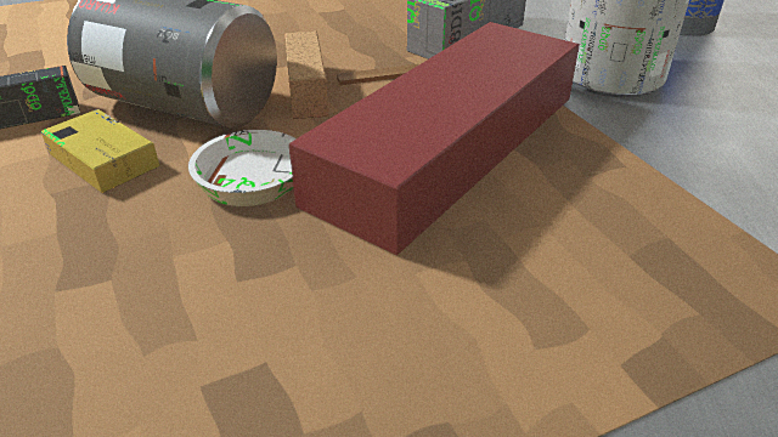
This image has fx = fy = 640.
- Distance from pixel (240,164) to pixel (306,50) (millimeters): 111
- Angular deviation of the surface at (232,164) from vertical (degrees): 90
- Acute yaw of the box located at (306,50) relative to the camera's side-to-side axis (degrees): 81
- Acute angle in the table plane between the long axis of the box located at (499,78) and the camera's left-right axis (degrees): 54
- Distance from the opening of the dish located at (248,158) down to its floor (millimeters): 10
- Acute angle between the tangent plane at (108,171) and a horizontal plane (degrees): 90
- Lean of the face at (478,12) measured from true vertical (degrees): 0
